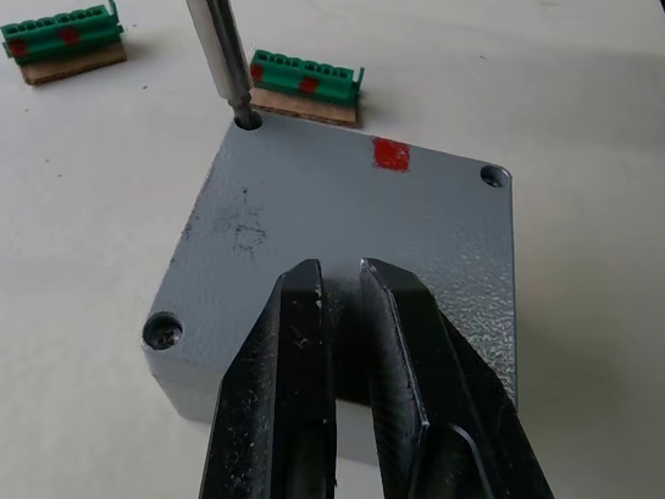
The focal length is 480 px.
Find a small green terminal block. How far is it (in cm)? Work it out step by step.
Location: (275, 72)
Edges: (302, 95), (308, 62)
Apparent size = √((308 − 302)² + (95 − 62)²) = 34 px
Actual size ≈ 1.5 cm
Distance from the camera = focal length × actual size ÷ apparent size = 480 × 1.5 ÷ 34 = 21.2 cm
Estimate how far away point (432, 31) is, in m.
0.254
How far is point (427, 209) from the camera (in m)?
0.115
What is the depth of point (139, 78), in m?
0.214
